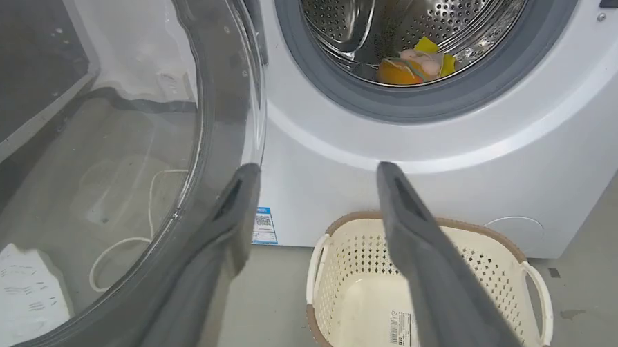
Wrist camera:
How far does the camera sit from the spot at pixel 354,98 (meters)? Round it. Reply in plain English.

The spot at pixel 354,98 has a depth from the camera of 0.47 meters.

Length of the straight line joining the spot at pixel 354,98 and the spot at pixel 248,333 (meters)? Round it. Reply in plain English.

Straight-line distance, the spot at pixel 354,98 to the spot at pixel 248,333: 0.44 meters.

How far from the spot at pixel 560,159 is the spot at pixel 290,292 (meters)? Round it. Reply in plain English.

The segment joining the spot at pixel 290,292 and the spot at pixel 560,159 has a length of 0.50 meters.

Of the spot at pixel 340,22 and the spot at pixel 560,159, which has the smaller depth? Reply in plain English.

Of the spot at pixel 340,22 and the spot at pixel 560,159, nearest the camera position is the spot at pixel 560,159.

depth of the spot at pixel 328,288
Report lengths in meters. Round it. Reply in plain English.

The spot at pixel 328,288 has a depth from the camera of 0.55 meters.

From the camera, how far is the spot at pixel 268,258 (meters)? Round it. Reply in plain English.

The depth of the spot at pixel 268,258 is 0.71 meters.

Where along the depth axis is the spot at pixel 290,292, counting from the camera (meters)? Round it. Reply in plain English.

The distance from the camera to the spot at pixel 290,292 comes out to 0.65 meters.

Report the depth value at the spot at pixel 248,333. Report lengths in meters. Round it. Reply in plain English.

The z-distance from the camera to the spot at pixel 248,333 is 0.60 meters.

